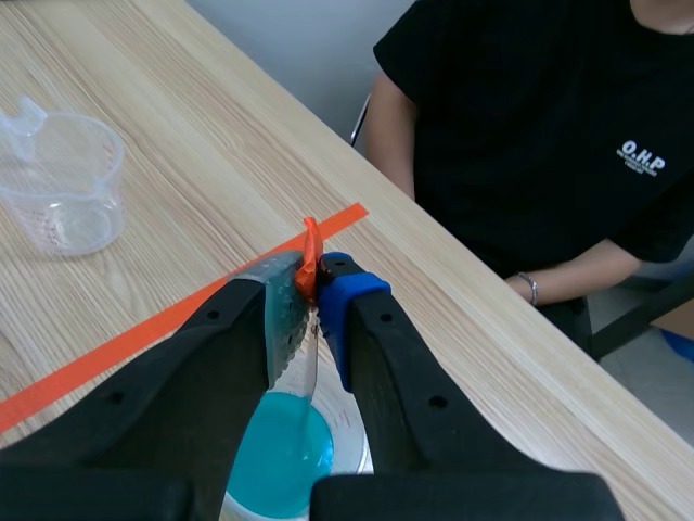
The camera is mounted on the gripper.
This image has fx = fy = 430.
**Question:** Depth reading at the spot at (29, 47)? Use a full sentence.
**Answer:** In this image, the depth of the spot at (29, 47) is roughly 0.493 meters.

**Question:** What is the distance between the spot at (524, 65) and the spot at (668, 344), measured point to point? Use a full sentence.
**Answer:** A straight line from the spot at (524, 65) to the spot at (668, 344) would be 1.447 meters long.

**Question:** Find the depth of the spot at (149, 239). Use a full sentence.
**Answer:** Seen from the camera, the spot at (149, 239) lies at a depth of 0.388 meters.

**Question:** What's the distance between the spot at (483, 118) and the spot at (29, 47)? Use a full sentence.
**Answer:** Going straight from the spot at (483, 118) to the spot at (29, 47) covers 0.573 meters.

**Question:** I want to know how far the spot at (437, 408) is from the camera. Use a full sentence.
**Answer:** The camera is separated from the spot at (437, 408) by 0.068 meters.

